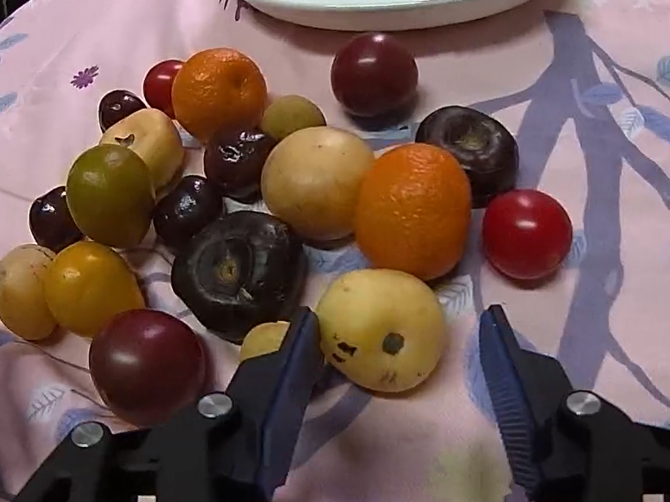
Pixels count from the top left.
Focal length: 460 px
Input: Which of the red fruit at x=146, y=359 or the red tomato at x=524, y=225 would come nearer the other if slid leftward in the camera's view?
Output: The red tomato.
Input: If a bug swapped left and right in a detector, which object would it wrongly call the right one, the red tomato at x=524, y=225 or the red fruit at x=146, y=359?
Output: The red fruit.
